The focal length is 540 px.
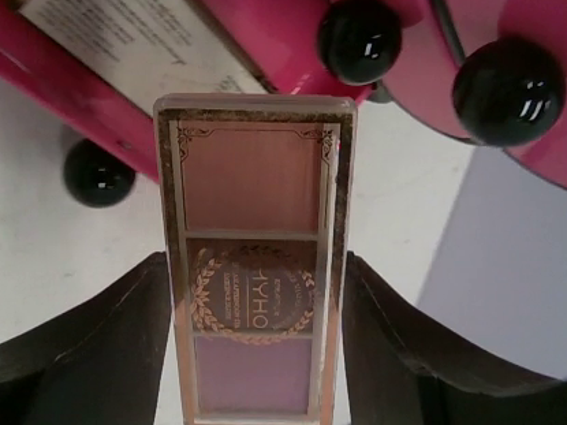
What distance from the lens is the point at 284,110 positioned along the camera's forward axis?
120 millimetres

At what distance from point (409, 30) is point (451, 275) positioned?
1.359 feet

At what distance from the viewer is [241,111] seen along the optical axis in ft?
0.392

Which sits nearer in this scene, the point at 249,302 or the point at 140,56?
the point at 249,302

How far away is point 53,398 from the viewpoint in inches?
2.64

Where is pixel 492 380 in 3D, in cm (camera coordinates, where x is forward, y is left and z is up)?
(6.5, -2.5, -2.0)

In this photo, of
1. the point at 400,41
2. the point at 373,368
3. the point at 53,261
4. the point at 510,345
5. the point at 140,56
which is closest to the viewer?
the point at 373,368

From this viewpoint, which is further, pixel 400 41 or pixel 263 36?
pixel 263 36

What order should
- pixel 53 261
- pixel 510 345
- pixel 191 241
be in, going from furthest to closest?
pixel 510 345
pixel 53 261
pixel 191 241

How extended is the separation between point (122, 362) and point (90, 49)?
14.1cm

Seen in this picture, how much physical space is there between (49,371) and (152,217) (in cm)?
22.1

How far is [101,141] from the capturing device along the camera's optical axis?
0.626ft

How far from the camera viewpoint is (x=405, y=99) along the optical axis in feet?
0.794

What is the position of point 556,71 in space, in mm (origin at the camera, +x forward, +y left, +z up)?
(143, -73, 38)

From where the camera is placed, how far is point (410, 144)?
0.428 metres

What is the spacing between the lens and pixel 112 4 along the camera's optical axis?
0.194 meters

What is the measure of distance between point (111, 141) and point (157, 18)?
2.05 inches

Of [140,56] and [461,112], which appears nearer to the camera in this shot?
[461,112]

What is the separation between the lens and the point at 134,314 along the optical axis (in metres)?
0.104

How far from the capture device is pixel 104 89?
21.0 cm

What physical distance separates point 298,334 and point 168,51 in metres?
0.132

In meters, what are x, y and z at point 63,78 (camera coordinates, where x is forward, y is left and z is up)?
(0.198, 0.083, 0.050)
